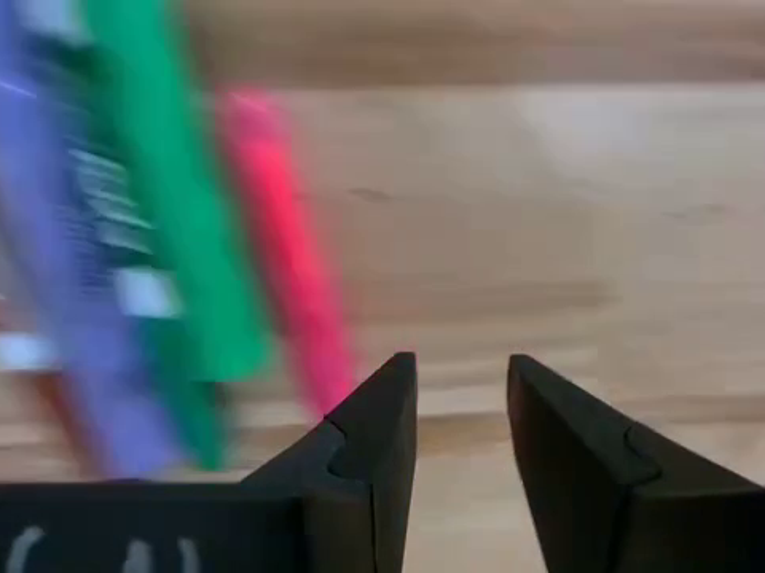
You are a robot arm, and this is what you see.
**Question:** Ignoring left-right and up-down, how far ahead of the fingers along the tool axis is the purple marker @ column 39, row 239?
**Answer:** Around 1.0 centimeters forward.

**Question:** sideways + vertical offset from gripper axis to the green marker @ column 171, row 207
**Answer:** The alignment correction needed for the green marker @ column 171, row 207 in the gripper's own frame is 6.4 centimeters left and 3.5 centimeters up.

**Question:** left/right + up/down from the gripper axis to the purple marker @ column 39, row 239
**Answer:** It's 9.3 centimeters left and 2.8 centimeters up in the gripper's frame.

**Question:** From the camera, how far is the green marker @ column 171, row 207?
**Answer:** Roughly 11.0 centimeters from the viewpoint.

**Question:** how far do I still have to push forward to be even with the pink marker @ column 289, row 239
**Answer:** Approximately 2.2 centimeters.

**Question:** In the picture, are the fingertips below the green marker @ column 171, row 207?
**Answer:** Yes.

